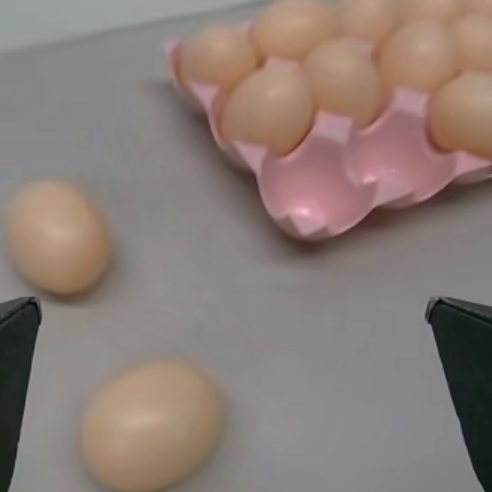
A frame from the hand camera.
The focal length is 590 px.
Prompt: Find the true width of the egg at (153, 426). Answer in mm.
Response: 46 mm

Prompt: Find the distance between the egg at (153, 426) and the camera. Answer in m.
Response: 0.169 m

